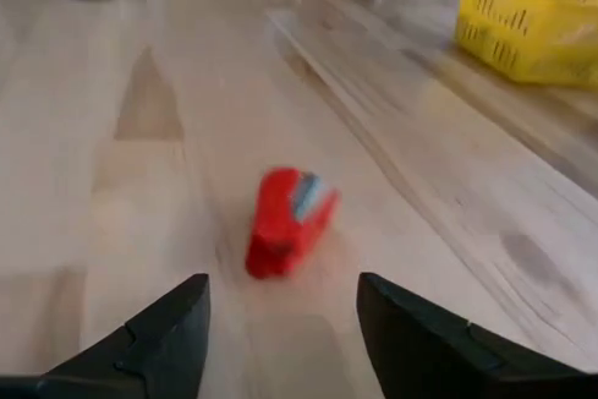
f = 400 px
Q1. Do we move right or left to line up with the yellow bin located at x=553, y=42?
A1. It's right for the yellow bin located at x=553, y=42.

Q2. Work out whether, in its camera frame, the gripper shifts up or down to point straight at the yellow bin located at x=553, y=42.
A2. Up in the wrist-cam view.

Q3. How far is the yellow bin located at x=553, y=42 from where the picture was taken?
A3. It's about 26.2 centimeters away.

